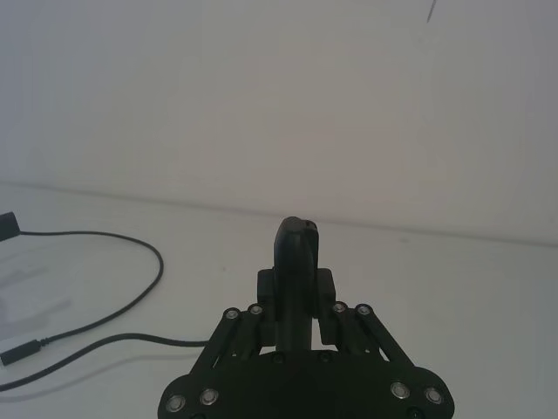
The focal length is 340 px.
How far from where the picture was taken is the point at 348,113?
1.482 feet

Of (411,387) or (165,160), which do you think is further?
(165,160)

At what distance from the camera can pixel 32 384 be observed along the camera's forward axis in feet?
0.91

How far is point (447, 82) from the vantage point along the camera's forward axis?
0.41 m

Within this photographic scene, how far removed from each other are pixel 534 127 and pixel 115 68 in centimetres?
56.3

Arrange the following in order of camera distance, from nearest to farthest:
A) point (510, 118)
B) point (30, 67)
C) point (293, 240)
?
point (293, 240), point (510, 118), point (30, 67)

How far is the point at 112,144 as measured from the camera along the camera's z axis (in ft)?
1.85

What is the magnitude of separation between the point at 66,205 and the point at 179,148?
8.07 inches

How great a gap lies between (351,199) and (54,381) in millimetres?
409

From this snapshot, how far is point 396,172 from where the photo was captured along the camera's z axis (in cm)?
47.8

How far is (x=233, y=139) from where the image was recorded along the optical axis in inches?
20.10

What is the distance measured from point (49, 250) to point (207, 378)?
43.9 centimetres

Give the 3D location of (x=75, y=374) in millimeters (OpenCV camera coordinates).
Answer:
(-170, 139, 286)

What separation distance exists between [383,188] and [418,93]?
5.36 inches

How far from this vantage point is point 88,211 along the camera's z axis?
1.752 ft

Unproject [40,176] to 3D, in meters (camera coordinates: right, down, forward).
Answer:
(-0.437, -0.061, 0.628)

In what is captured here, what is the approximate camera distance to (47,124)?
1.876 feet

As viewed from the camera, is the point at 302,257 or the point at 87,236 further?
the point at 87,236

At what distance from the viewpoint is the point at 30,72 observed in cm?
53.2

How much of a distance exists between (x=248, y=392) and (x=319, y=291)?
0.06m

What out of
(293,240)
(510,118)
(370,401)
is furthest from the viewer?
(510,118)

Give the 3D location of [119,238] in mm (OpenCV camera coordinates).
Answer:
(-218, 40, 471)

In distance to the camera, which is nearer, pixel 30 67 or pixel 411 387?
pixel 411 387
